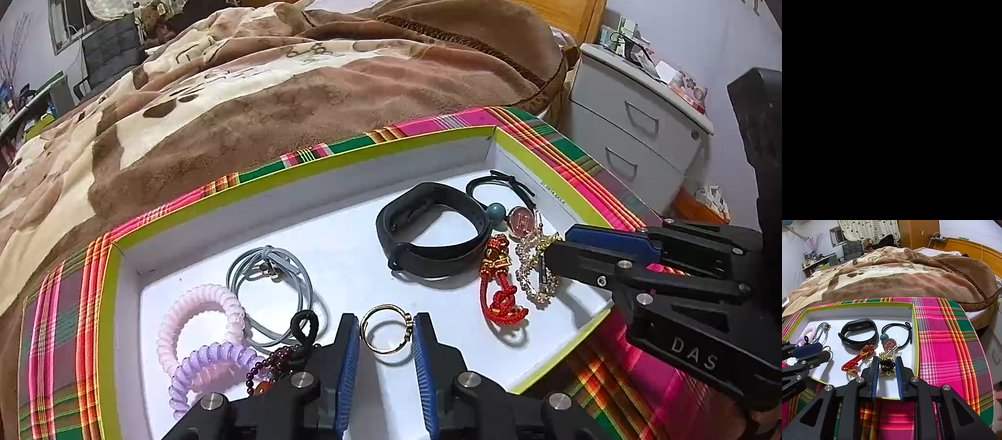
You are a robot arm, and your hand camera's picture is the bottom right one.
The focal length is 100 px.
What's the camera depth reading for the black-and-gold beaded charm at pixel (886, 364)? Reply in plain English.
From the lens, the black-and-gold beaded charm at pixel (886, 364) is about 12.4 centimetres away.
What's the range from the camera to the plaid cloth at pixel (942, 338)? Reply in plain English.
The picture puts the plaid cloth at pixel (942, 338) at a depth of 16.4 centimetres.
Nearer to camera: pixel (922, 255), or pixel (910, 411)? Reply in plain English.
Depth-wise, of pixel (922, 255) and pixel (910, 411), the nearer is pixel (910, 411).
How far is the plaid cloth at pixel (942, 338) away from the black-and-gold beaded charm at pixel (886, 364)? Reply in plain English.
In the real scene, the plaid cloth at pixel (942, 338) and the black-and-gold beaded charm at pixel (886, 364) are separated by 10.7 centimetres, point to point.
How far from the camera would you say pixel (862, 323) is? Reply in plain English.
The estimated depth of pixel (862, 323) from the camera is 17.5 centimetres.
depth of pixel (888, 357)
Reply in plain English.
From the lens, pixel (888, 357) is about 13.4 centimetres away.
